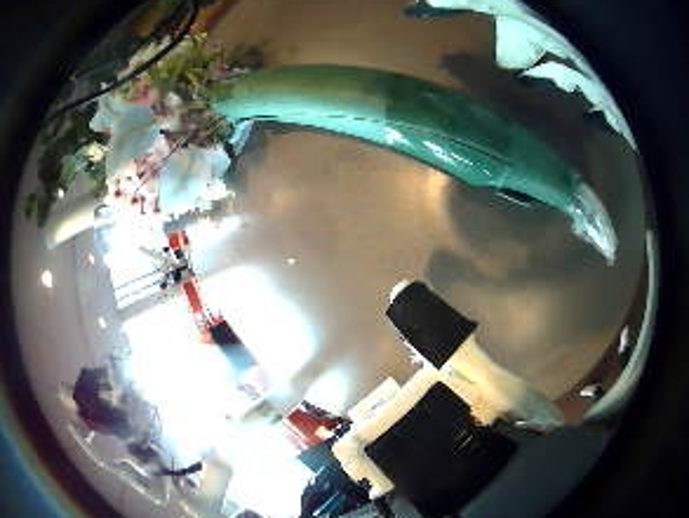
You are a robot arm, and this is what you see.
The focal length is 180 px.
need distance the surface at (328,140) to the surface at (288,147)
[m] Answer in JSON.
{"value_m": 0.043}
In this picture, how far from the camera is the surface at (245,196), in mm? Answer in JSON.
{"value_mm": 187}
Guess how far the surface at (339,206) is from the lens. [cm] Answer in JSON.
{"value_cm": 12.3}
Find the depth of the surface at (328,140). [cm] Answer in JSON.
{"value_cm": 11.0}
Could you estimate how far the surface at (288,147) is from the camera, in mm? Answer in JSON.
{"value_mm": 130}
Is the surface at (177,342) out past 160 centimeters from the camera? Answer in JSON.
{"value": true}
